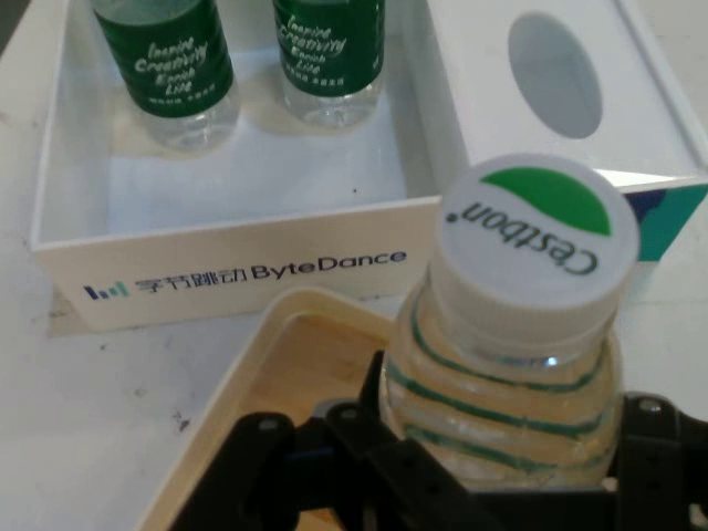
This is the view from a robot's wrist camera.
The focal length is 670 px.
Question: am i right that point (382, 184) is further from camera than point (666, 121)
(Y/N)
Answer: Y

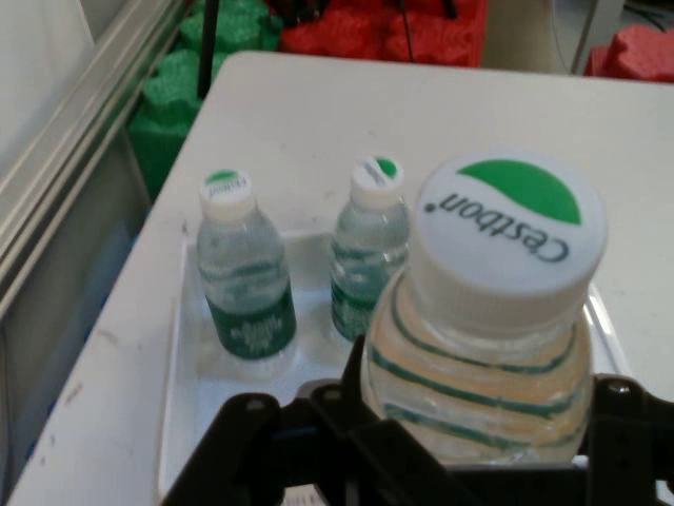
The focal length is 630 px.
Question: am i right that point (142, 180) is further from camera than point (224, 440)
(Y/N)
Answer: Y

